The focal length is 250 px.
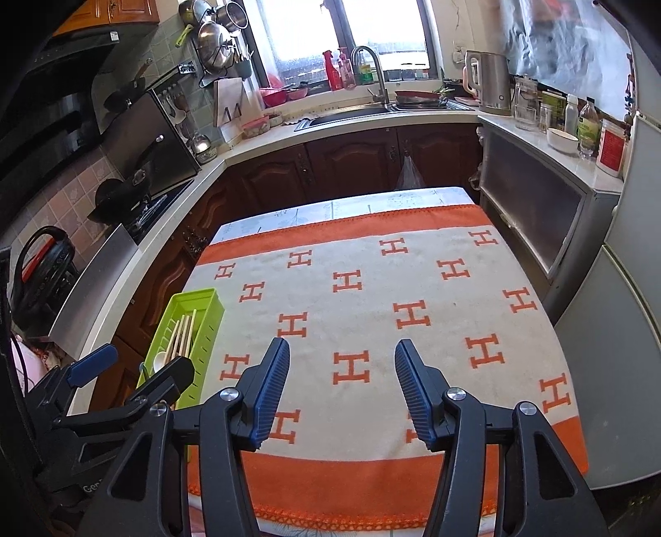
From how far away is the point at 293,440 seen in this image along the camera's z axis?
25.8 cm

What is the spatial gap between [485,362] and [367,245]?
290 mm

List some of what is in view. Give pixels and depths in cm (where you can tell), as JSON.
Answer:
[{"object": "tray", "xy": [198, 295], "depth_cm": 41.8}, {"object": "stove", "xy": [153, 215]}, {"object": "fridge", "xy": [628, 331]}]

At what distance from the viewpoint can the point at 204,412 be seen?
67 mm

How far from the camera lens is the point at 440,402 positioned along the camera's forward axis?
0.252 feet

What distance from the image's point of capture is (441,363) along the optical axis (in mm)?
288

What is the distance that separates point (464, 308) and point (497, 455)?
0.209 meters

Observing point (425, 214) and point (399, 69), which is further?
point (399, 69)

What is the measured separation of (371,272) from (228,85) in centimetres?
117.0

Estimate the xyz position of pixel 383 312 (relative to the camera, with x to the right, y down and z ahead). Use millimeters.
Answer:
(59, 41, 360)

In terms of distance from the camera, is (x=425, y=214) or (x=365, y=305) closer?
(x=365, y=305)

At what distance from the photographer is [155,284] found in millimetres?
545

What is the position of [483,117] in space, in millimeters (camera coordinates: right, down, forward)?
(556, -656, 719)

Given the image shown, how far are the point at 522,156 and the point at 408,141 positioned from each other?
0.462m

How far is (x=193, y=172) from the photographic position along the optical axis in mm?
855

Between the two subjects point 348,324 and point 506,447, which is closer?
point 506,447

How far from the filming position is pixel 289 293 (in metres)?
0.422

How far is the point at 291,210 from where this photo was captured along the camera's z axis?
62.7 cm
